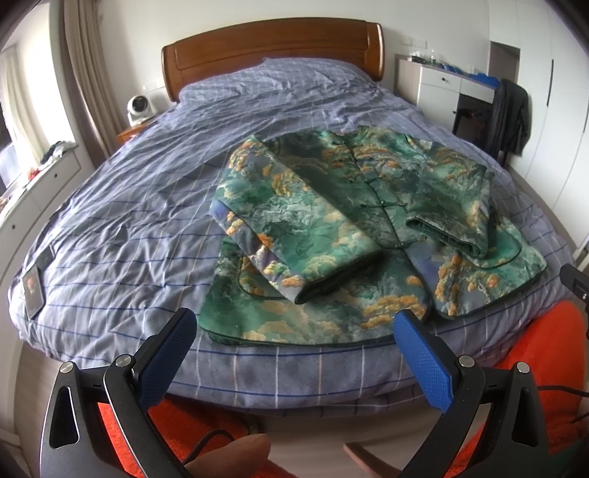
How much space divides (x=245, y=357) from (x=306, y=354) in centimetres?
7.0

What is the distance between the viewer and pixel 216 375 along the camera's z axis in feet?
0.754

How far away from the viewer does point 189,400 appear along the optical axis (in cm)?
24.9

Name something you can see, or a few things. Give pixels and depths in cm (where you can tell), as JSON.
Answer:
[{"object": "phone", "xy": [32, 292]}, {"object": "bed", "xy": [117, 228], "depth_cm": 41.8}, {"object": "green brocade jacket", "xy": [357, 228], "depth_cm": 30.4}, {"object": "wooden headboard", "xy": [273, 45], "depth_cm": 132.1}]

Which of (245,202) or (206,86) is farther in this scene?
(206,86)

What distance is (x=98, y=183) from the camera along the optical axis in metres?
0.572

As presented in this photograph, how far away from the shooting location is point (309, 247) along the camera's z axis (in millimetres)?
290

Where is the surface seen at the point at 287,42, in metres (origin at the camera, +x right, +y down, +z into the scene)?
(-0.051, -1.489, 1.307)

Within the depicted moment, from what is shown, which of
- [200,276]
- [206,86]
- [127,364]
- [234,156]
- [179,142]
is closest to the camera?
[127,364]

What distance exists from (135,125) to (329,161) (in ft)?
6.449

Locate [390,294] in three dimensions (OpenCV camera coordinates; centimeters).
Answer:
(11.4, 6.5, 25.6)

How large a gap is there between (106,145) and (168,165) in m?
1.811

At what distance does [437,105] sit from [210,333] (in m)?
2.046

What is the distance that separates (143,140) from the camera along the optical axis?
789 millimetres

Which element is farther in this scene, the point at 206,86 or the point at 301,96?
the point at 206,86

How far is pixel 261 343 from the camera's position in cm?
23.2

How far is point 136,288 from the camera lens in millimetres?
312

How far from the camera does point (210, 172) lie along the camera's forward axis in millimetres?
541
